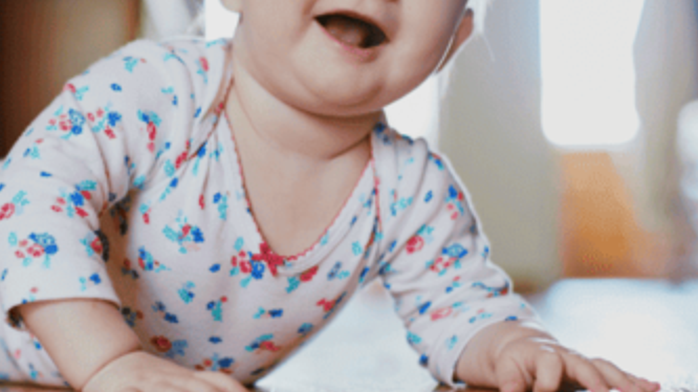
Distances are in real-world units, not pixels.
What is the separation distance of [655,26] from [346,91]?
5.23 meters

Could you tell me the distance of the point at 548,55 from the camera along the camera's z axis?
226 inches

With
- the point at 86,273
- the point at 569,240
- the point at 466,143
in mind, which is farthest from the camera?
the point at 569,240

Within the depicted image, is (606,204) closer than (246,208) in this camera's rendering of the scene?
No

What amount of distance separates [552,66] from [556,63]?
0.03 meters

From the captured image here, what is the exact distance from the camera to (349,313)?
225cm

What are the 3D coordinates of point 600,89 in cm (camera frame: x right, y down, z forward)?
(135, -58, 585)

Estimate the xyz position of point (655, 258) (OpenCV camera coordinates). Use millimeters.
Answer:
(1565, 328, 5598)

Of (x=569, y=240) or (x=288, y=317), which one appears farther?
(x=569, y=240)

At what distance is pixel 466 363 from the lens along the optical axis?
0.78 metres

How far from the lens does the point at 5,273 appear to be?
644mm

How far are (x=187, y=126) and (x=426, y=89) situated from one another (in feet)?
11.9

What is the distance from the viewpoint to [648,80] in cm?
575

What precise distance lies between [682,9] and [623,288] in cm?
230

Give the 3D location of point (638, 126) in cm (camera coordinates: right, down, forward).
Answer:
(153, -37, 581)

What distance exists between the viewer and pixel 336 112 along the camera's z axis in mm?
759

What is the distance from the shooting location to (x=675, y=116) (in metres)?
5.27

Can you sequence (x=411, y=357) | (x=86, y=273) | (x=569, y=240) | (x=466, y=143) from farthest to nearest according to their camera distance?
(x=569, y=240)
(x=466, y=143)
(x=411, y=357)
(x=86, y=273)

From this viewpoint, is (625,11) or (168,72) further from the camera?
(625,11)

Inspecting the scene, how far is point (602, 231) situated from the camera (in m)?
5.79

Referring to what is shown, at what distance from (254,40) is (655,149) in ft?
16.6

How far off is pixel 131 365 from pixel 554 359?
11.1 inches

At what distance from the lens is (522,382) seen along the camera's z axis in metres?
0.72
